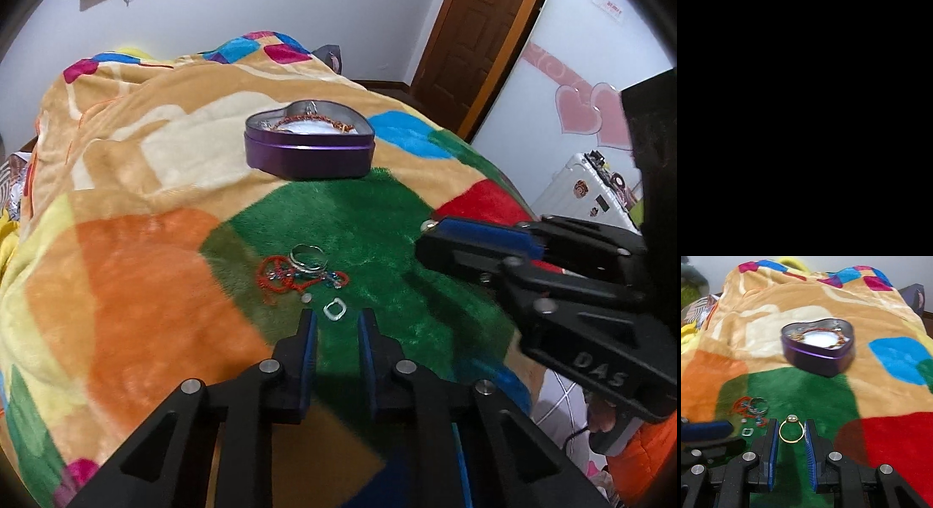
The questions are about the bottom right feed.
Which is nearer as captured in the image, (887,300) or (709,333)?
(709,333)

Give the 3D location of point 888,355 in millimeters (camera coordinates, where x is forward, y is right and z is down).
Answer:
(210, 113, -37)

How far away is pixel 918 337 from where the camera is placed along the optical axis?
0.236 m

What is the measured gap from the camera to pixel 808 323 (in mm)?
235

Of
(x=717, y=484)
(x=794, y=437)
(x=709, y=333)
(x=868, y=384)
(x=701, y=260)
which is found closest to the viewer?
(x=717, y=484)

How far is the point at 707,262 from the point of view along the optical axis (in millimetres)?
1127

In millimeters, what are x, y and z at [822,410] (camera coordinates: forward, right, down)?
(161, 15, 27)

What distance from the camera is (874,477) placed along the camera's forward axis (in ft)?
0.217

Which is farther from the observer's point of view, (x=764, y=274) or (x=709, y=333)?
(x=764, y=274)

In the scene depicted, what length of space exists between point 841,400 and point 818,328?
0.402 ft

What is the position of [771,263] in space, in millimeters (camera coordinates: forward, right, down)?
(623, -147, -550)

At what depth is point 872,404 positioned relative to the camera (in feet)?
0.508

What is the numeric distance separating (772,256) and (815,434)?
5.139 feet

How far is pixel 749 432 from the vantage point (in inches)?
5.88

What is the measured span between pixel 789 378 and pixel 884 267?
1.518 m

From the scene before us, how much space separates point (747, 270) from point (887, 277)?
4.086ft

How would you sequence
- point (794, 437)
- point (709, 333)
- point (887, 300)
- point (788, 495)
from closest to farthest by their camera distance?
point (788, 495)
point (794, 437)
point (709, 333)
point (887, 300)

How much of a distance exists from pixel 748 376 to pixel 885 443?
0.174 metres

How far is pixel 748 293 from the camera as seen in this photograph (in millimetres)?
522

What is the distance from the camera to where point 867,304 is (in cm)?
32.0

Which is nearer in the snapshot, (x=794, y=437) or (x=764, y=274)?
(x=794, y=437)

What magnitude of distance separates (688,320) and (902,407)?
119.5 centimetres

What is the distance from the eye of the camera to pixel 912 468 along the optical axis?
10.9 centimetres
